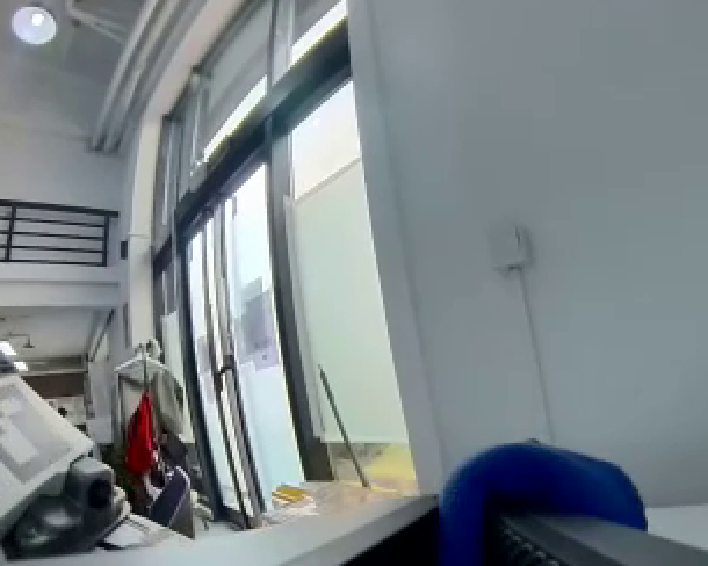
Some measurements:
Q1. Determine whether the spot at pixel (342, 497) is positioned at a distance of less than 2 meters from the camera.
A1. yes

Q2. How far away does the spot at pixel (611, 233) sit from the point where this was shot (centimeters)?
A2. approx. 53 centimeters

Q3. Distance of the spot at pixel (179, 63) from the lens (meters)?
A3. approx. 3.56 meters

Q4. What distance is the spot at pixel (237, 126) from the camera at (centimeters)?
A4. approx. 229 centimeters

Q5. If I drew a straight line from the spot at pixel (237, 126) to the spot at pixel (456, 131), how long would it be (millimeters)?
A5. approx. 1887 millimeters

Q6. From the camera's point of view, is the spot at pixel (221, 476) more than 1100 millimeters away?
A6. yes

